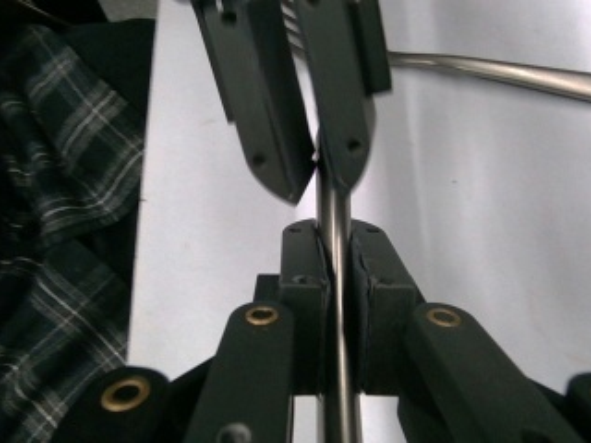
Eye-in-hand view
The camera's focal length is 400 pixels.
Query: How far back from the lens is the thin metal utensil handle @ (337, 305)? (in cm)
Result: 8.3cm
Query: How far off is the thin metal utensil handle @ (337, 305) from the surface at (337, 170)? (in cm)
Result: 2.8cm
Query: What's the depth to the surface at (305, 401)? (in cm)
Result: 12.8cm
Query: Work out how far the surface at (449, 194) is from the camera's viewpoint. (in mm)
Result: 151mm
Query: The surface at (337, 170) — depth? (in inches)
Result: 3.3in
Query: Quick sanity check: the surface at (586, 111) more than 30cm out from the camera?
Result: no
